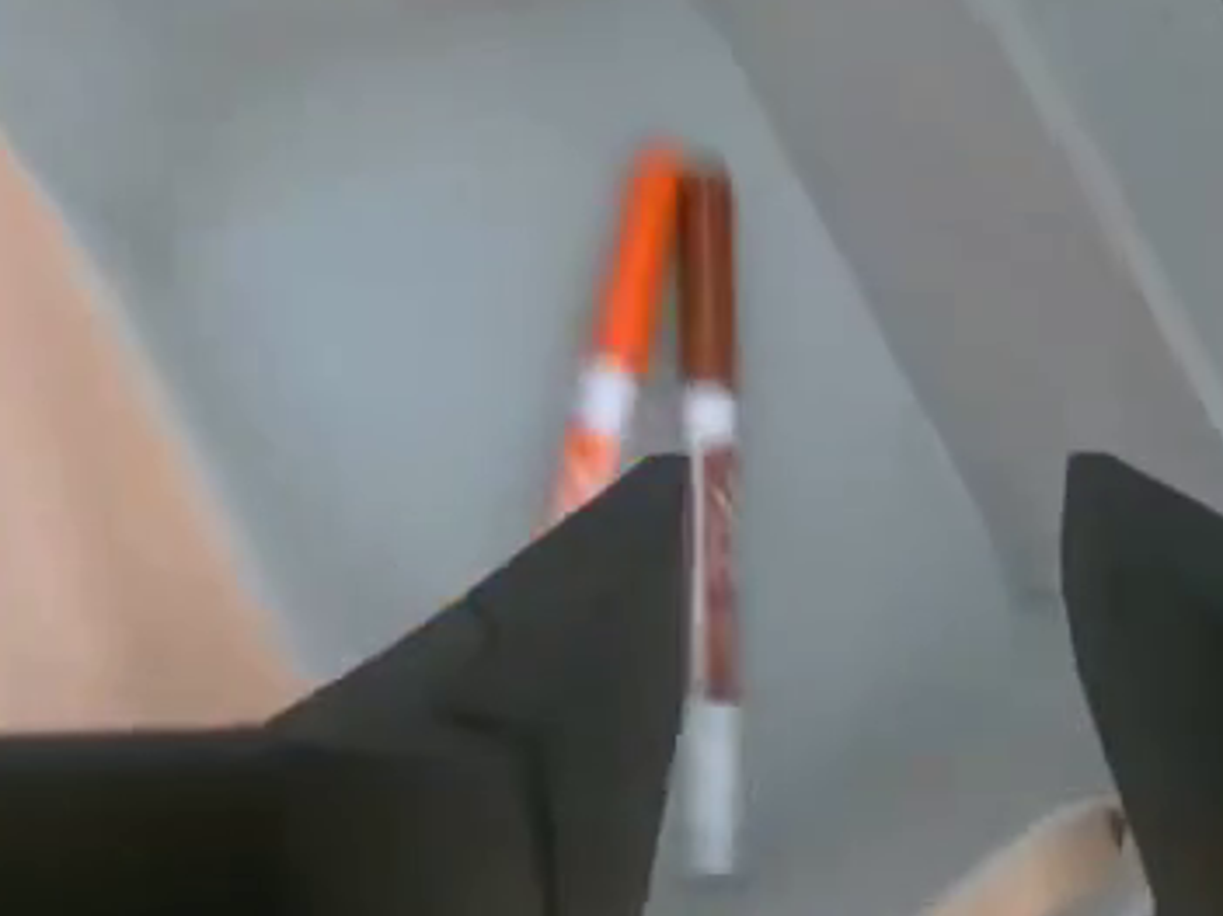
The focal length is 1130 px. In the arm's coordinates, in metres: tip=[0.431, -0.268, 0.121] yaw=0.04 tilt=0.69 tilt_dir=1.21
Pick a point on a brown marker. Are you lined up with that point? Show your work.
Brown marker: at (705, 193)
Where the gripper would land if lowered vertically: (641, 556)
Gap right in the picture ≈ 0.009 m
Gap up in the picture ≈ 0.072 m
Picture right, in the arm's axes = (cos(yaw), sin(yaw)) = (cos(0.04), sin(0.04)) = (0.999, 0.040)
Picture up, in the arm's axes = (-sin(yaw), cos(yaw)) = (-0.040, 0.999)
Move = gap right · picture right + gap up · picture up = 0.009 · (0.999, 0.040) + 0.072 · (-0.040, 0.999) = (0.006, 0.072) m
New position = tip + move = (0.431, -0.268) + (0.006, 0.072) = (0.437, -0.196) m
Distance to move = √(0.006² + 0.072²) = 0.072 m
Lined up (within 0.02 m)? 0.072 ≥ 0.02, so no
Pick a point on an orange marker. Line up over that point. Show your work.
Orange marker: at (614, 370)
Where the gripper would land if lowered vertically: (641, 556)
Gap right in the picture ≈ -0.009 m
Gap up in the picture ≈ 0.033 m
Picture right, in the arm's axes = (cos(yaw), sin(yaw)) = (cos(0.04), sin(0.04)) = (0.999, 0.040)
Picture up, in the arm's axes = (-sin(yaw), cos(yaw)) = (-0.040, 0.999)
Move = gap right · picture right + gap up · picture up = -0.009 · (0.999, 0.040) + 0.033 · (-0.040, 0.999) = (-0.010, 0.033) m
New position = tip + move = (0.431, -0.268) + (-0.010, 0.033) = (0.421, -0.235) m
Distance to move = √((-0.010)² + 0.033²) = 0.034 m
Lined up to begin with (within 0.02 m)? 0.034 ≥ 0.02, so no
